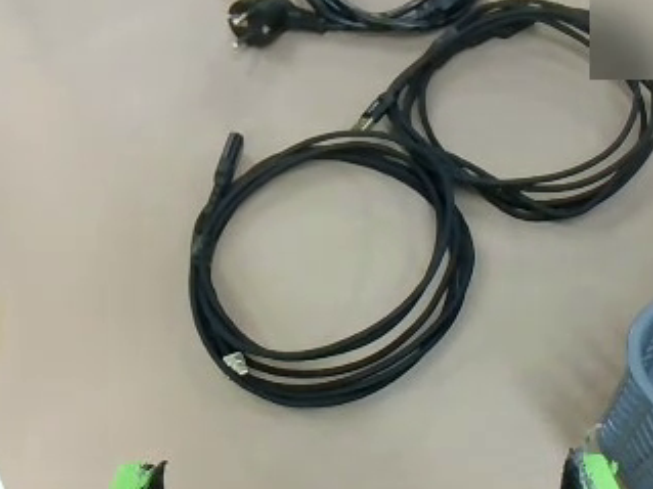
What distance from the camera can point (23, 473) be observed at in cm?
40.5

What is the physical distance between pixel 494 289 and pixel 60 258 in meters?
0.277

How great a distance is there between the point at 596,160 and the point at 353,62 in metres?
0.186

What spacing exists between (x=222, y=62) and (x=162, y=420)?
26.0 centimetres

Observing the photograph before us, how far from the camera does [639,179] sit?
43.2 cm

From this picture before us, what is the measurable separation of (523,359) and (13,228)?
0.348m

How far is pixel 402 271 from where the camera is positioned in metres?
0.428

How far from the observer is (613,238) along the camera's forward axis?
41.8 cm

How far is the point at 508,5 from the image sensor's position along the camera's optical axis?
48.7 centimetres

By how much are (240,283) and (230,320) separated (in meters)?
0.029

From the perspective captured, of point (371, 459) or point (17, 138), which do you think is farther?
point (17, 138)

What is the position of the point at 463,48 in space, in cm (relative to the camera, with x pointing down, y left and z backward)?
(-13.5, -9.3, -49.1)

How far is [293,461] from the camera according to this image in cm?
38.7

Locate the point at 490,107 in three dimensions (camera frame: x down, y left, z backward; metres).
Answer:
(-0.090, -0.106, -0.473)

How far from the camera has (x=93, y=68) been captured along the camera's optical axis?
0.545m

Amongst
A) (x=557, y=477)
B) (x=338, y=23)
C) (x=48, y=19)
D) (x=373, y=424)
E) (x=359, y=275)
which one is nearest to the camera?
(x=557, y=477)

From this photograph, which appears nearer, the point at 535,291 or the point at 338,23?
the point at 535,291

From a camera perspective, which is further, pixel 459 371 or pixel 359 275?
pixel 359 275

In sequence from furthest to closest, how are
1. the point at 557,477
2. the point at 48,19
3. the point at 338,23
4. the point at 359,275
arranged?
the point at 48,19
the point at 338,23
the point at 359,275
the point at 557,477

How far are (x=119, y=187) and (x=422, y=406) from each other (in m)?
0.249

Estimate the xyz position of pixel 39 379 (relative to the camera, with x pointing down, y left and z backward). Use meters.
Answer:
(0.082, 0.178, -0.431)

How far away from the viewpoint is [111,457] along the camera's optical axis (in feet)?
1.318

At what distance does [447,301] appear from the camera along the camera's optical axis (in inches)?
15.97
